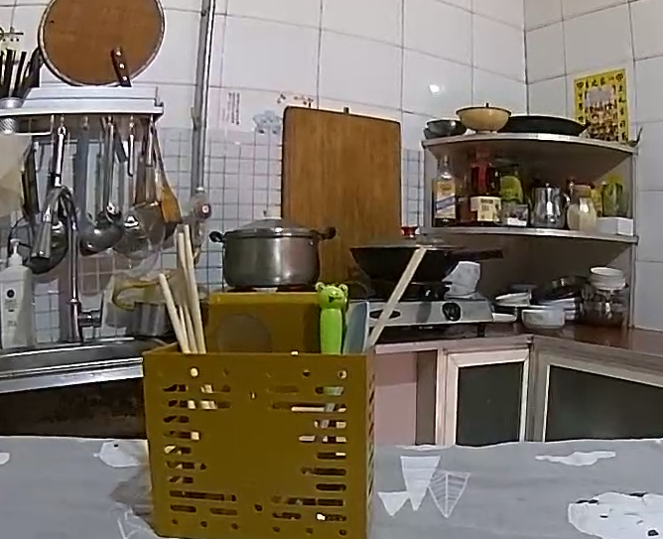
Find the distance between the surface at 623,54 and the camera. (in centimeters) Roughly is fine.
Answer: I'd estimate 200 centimeters.
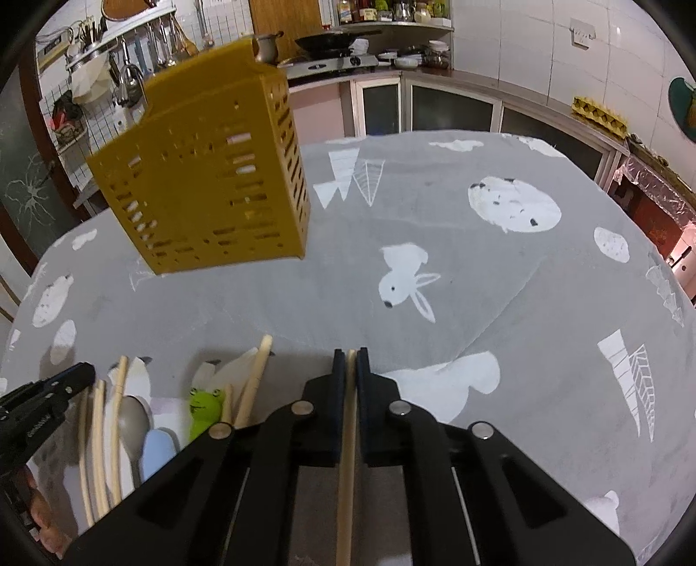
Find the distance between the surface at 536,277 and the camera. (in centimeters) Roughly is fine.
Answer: I'd estimate 16 centimeters.
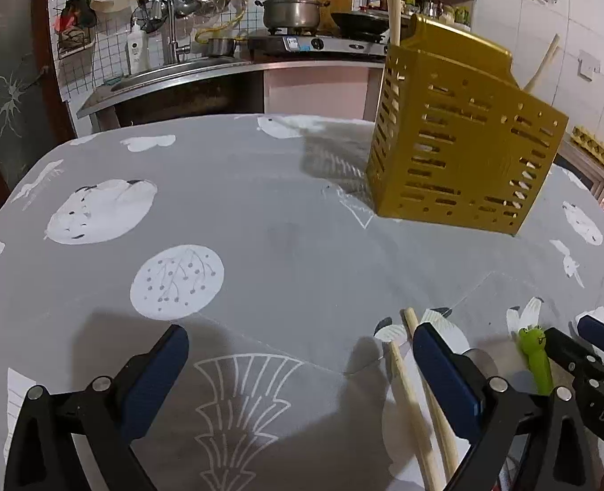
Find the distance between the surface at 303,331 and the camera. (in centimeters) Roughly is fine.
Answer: I'd estimate 14 centimeters.
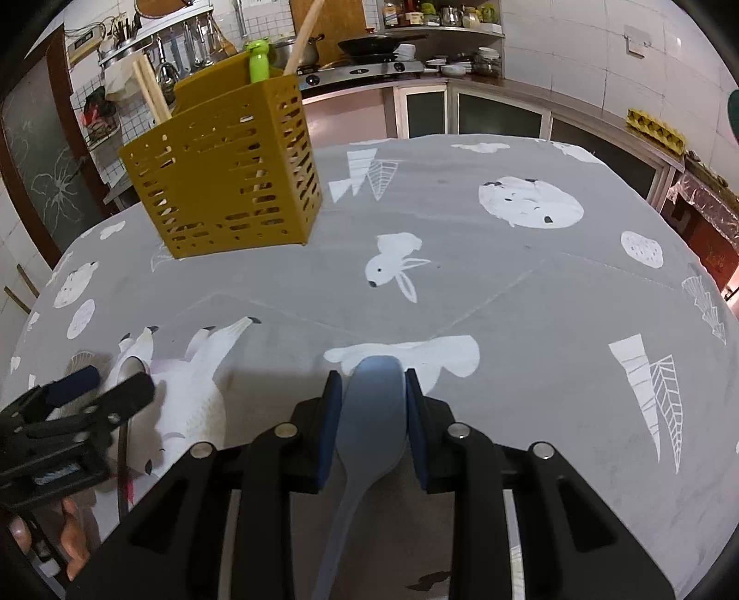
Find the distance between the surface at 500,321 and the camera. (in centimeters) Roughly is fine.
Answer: I'd estimate 15 centimeters.
